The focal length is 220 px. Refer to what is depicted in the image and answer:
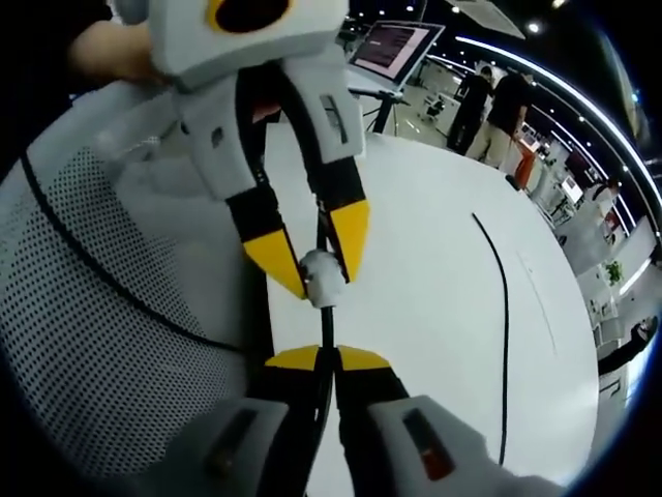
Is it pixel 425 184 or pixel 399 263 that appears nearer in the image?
pixel 399 263

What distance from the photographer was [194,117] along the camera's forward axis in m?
0.066

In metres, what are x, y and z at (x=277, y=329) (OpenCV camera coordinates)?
(-0.054, 0.079, 0.206)

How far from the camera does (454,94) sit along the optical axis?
3.325 m

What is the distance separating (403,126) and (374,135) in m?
3.102

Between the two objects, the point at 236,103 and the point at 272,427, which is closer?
the point at 272,427

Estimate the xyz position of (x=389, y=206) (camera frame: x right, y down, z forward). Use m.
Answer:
(0.099, -0.076, 0.360)

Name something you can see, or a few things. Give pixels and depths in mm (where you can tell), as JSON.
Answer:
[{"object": "thin black cable", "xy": [328, 322]}, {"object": "gland", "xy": [323, 278], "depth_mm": 113}]

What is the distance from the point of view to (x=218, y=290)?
21.2 centimetres

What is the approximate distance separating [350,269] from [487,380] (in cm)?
28.4

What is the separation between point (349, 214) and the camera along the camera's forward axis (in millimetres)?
111

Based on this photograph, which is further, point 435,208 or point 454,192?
point 454,192

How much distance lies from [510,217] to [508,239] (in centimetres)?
14.9

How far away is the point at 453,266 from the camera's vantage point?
313 millimetres

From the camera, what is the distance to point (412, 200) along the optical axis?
390 mm

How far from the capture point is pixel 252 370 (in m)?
0.181

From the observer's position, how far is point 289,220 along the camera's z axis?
293mm

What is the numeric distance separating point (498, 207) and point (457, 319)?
0.464 metres
